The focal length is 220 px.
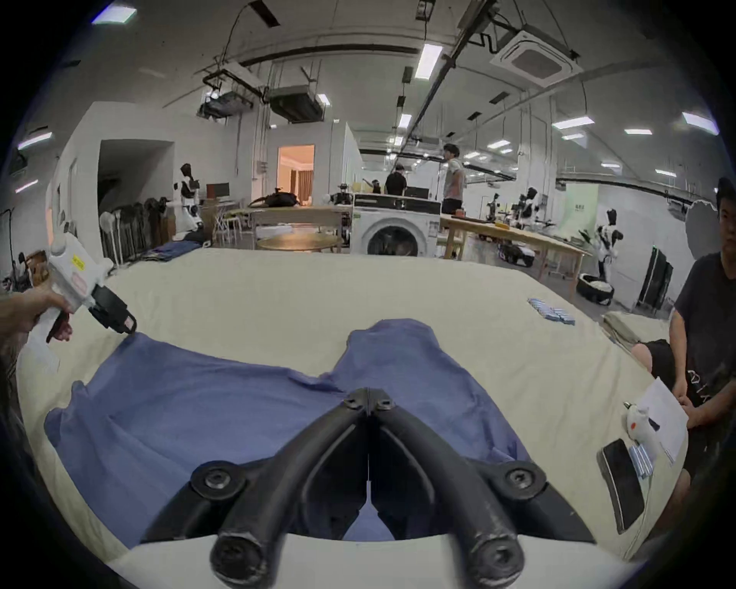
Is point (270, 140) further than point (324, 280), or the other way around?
point (270, 140)

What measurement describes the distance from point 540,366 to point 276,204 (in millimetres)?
1742

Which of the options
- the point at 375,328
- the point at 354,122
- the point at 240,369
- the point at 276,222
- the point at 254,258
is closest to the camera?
the point at 240,369

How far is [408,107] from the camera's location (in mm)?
6004

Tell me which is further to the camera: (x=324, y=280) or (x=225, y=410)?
(x=324, y=280)

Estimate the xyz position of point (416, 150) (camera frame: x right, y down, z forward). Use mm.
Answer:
(1844, -5497, 7044)

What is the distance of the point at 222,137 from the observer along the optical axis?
3924mm

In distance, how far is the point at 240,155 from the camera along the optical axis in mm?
4494

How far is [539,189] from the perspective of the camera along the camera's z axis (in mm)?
4452

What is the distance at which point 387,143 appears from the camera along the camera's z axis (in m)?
7.06

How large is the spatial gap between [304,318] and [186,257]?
0.83 m

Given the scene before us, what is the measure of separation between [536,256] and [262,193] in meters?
7.17

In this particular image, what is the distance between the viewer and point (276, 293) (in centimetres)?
52.4

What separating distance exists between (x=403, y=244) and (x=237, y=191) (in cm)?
573.2

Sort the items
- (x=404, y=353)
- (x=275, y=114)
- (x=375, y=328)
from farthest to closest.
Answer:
(x=275, y=114)
(x=375, y=328)
(x=404, y=353)

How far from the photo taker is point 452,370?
29.6 centimetres

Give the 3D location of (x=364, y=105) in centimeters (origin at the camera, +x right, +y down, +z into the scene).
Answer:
(-11.6, -702.4, 610.4)

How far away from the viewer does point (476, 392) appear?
258 mm

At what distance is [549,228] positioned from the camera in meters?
3.19

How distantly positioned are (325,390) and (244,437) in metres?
0.12

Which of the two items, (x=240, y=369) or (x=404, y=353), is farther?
(x=404, y=353)

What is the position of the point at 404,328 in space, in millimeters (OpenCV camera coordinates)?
(65, 60, 378)

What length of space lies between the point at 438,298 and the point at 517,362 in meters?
0.28
